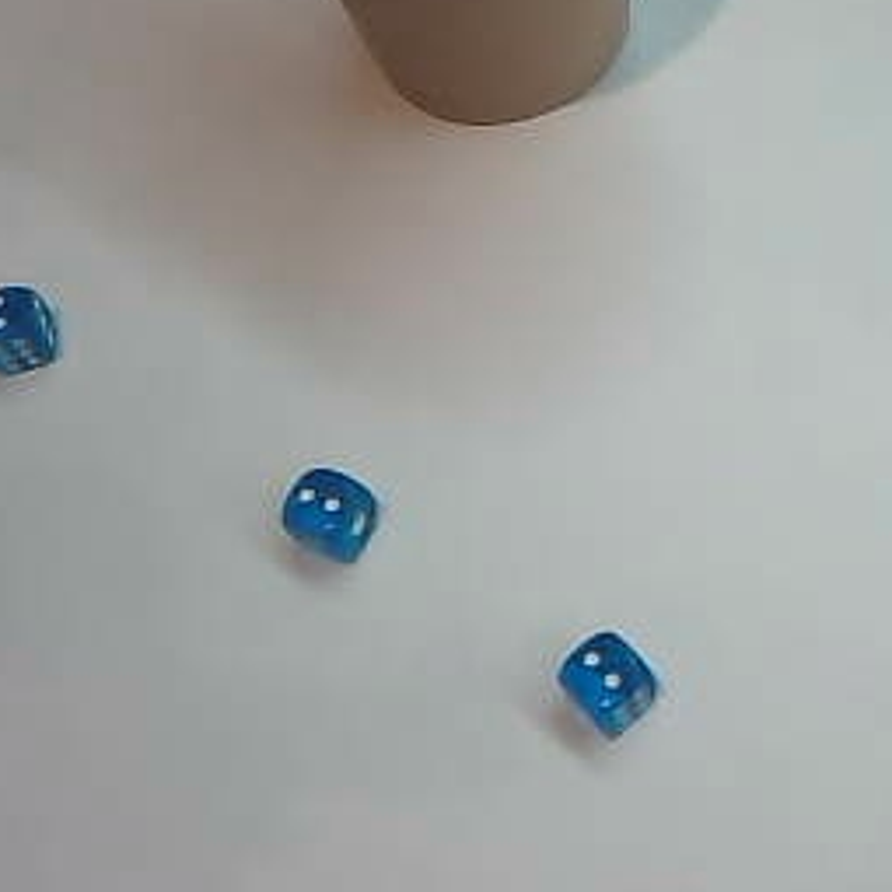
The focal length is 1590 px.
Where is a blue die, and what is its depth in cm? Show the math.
Location: (606, 676)
Edge pixels: (575, 648), (642, 715)
Size in the image = √((642 - 575)² + (715 - 648)²) = 95 px
True size ≈ 1.4 cm
Depth = focal length · true size / size in the image = 1590 · 1.4 / 95 = 23.4 cm
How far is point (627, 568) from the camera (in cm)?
26.2
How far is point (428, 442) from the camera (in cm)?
27.8
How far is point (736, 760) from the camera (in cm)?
24.5
